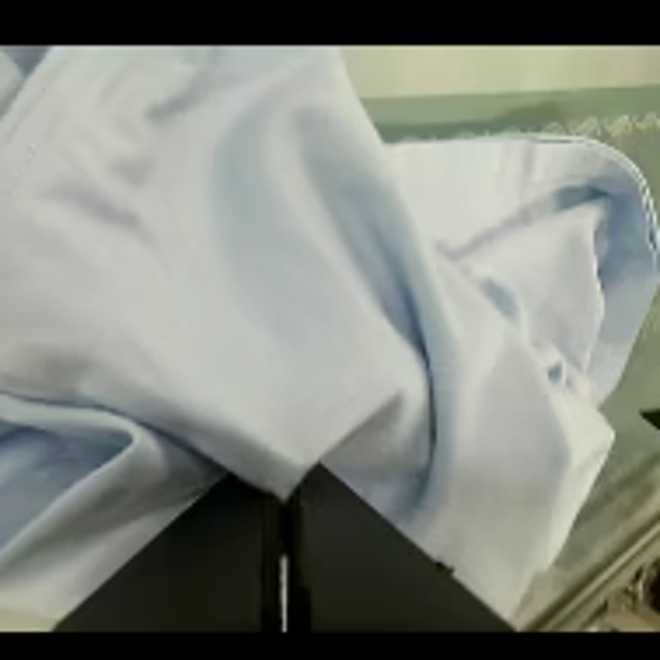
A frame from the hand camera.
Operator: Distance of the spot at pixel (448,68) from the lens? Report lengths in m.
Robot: It's roughly 0.313 metres from the lens.
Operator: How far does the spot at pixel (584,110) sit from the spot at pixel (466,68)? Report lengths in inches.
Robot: About 3.9 inches.
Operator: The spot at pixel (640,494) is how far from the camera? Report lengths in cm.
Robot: The camera is 57.4 centimetres from the spot at pixel (640,494).
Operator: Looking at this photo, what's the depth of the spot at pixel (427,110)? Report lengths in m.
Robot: The depth is 0.309 metres.
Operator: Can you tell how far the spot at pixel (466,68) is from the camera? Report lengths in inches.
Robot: Roughly 12.6 inches.
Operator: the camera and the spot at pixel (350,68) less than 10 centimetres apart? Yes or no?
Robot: No.
